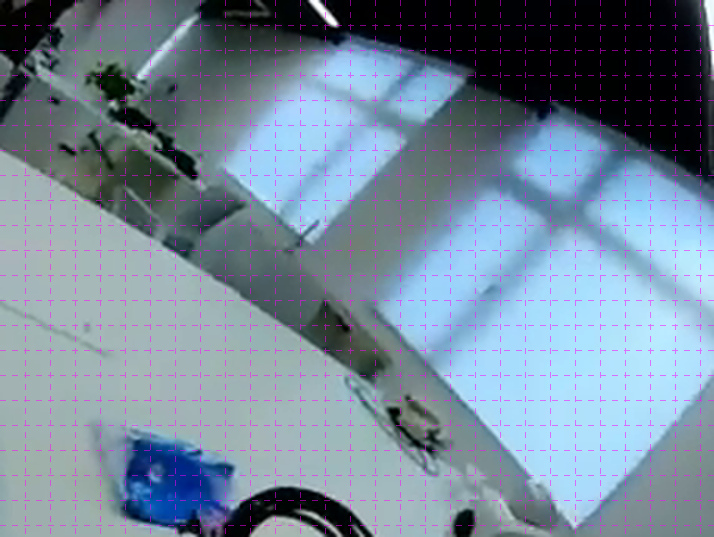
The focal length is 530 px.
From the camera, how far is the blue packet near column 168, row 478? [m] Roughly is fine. roughly 0.4 metres
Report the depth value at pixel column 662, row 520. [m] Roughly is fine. roughly 1.8 metres
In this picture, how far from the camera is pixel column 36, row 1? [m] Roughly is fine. roughly 1.9 metres
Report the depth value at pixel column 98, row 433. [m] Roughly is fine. roughly 0.4 metres
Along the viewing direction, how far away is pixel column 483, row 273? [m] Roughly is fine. roughly 2.8 metres
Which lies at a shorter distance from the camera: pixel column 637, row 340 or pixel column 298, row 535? pixel column 298, row 535
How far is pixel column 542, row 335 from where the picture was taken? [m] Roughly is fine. roughly 2.5 metres
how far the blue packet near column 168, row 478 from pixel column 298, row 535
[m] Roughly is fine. roughly 0.2 metres
